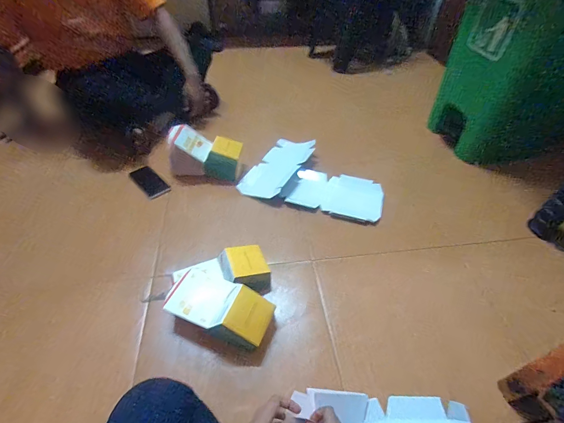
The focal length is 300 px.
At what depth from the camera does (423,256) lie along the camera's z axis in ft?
2.672

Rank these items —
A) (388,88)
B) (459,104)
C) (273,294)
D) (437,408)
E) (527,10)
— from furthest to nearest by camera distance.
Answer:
(388,88) → (459,104) → (527,10) → (273,294) → (437,408)

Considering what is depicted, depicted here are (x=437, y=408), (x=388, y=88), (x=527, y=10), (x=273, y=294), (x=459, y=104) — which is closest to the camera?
(x=437, y=408)

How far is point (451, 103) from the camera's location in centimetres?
110.4

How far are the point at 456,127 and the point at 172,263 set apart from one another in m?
1.091

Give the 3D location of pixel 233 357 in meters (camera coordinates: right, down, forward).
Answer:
(-0.100, 0.298, 0.609)

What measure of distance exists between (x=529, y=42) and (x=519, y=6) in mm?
102

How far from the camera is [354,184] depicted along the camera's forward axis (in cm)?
96.5

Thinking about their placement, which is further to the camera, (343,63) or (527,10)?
(343,63)

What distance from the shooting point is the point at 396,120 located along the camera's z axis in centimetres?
150.7

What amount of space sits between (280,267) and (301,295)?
0.304 ft

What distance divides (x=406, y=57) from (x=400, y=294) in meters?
1.365

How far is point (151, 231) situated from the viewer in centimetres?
84.4

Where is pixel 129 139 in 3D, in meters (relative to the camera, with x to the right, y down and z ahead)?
(-0.520, -0.246, 1.018)

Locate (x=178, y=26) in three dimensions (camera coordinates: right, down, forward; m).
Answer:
(-0.388, -0.691, 1.120)

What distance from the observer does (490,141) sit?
3.314 feet

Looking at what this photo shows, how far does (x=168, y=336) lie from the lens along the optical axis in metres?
0.628

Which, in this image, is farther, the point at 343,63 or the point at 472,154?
the point at 343,63

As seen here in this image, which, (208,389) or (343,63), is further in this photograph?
(343,63)

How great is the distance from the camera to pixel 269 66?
5.290ft

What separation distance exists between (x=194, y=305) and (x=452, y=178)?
110.0cm

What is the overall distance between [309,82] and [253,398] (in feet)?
4.761

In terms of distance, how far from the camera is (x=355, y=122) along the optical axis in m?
1.562
